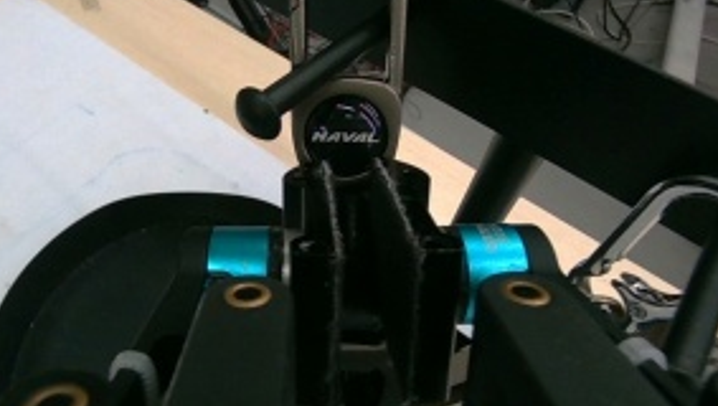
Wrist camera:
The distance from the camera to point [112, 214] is 25.0 cm.
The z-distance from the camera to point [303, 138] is 9.7 cm.
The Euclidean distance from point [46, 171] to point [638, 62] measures 29.2 cm.
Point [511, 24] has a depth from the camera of 9.4 cm.
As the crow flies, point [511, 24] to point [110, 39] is 35.9 cm.
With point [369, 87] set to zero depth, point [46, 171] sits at 19.2 cm.
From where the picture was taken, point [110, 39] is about 37.6 cm away.
